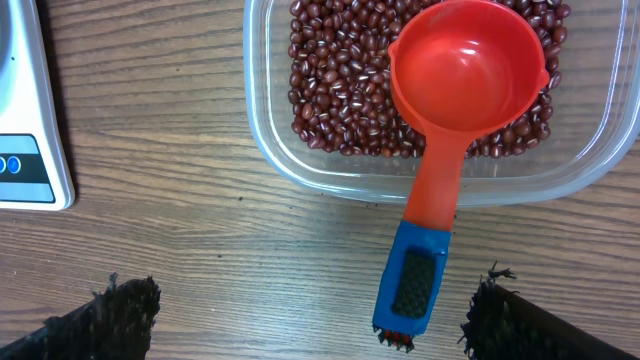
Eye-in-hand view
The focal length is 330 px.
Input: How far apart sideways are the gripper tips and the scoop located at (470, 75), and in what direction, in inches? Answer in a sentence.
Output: The left/right displacement of the scoop located at (470, 75) relative to the tool tip is 3 in right.
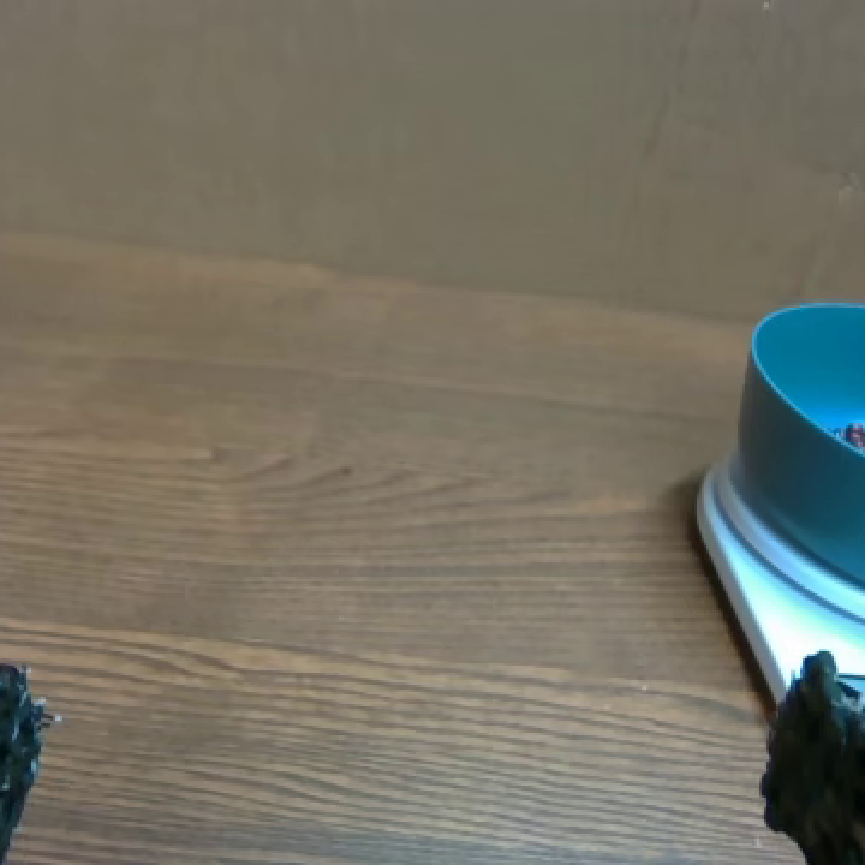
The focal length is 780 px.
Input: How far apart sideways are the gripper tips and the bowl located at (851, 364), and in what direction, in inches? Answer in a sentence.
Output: The left/right displacement of the bowl located at (851, 364) relative to the tool tip is 9 in right.
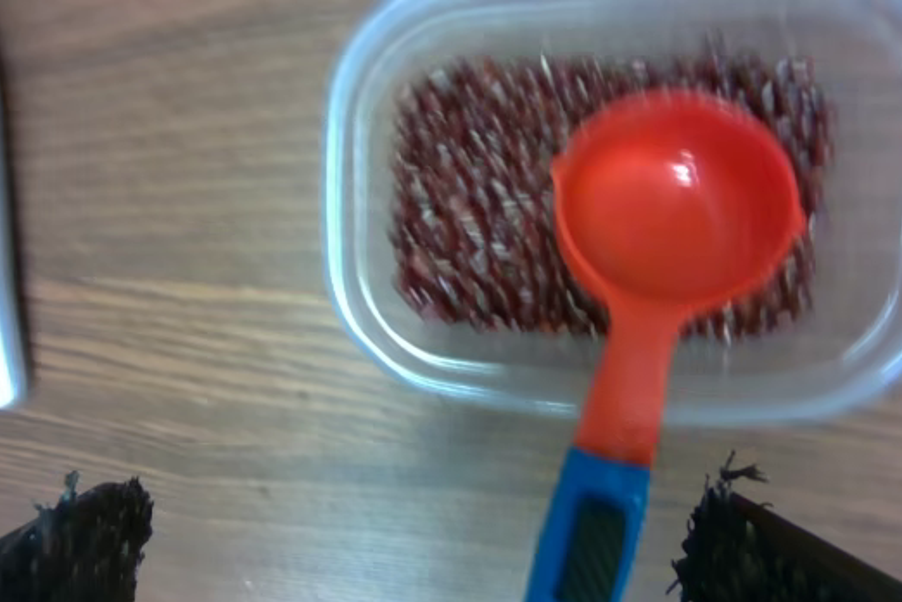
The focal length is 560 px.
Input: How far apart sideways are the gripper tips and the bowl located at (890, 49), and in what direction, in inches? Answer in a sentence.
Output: The left/right displacement of the bowl located at (890, 49) relative to the tool tip is 6 in right.
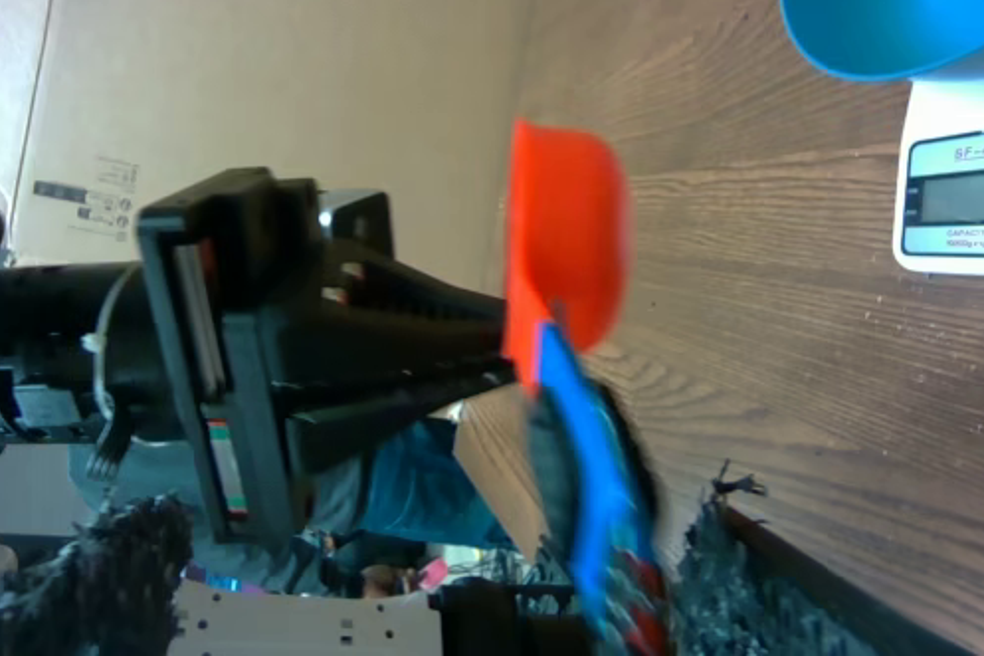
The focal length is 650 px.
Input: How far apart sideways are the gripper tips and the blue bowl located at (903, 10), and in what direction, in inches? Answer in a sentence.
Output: The left/right displacement of the blue bowl located at (903, 10) relative to the tool tip is 8 in right.
